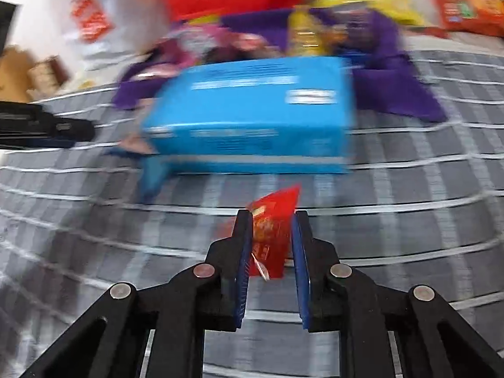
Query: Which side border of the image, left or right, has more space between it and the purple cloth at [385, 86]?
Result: left
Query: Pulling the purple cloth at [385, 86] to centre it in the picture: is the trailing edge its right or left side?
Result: right
